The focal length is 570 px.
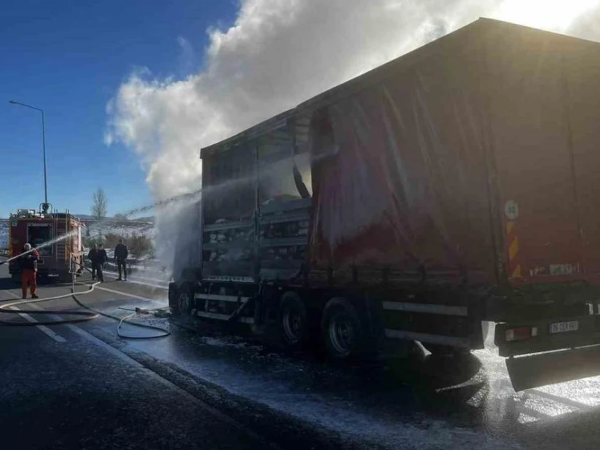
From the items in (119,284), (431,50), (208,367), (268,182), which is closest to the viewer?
(431,50)

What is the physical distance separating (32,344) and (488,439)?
672 cm

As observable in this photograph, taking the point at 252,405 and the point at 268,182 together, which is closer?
the point at 252,405

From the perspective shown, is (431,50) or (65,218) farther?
(65,218)

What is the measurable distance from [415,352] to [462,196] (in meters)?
2.93

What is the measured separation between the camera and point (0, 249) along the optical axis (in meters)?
62.3

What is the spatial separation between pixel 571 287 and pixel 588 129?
5.14ft

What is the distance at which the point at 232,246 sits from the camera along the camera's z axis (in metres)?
9.32

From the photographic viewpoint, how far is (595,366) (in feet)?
18.3

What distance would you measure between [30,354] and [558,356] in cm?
647

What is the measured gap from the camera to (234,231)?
9.26 m

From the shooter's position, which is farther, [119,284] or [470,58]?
[119,284]

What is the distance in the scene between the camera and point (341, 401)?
5437mm

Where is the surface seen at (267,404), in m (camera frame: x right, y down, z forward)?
(-0.30, 1.67, 5.32)

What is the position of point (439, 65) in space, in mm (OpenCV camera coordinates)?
(1345, -1537, 5571)

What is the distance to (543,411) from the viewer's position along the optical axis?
5.09 m

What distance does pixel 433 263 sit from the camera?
5656 mm

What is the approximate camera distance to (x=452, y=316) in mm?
5664

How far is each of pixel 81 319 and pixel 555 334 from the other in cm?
848

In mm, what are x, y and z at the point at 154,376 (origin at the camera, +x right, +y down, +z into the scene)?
(-1647, 1711, 6394)

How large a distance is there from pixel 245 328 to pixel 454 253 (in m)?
5.49

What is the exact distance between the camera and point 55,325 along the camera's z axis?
10.3 meters

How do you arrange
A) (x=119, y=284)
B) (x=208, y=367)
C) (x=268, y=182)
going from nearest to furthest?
(x=208, y=367)
(x=268, y=182)
(x=119, y=284)
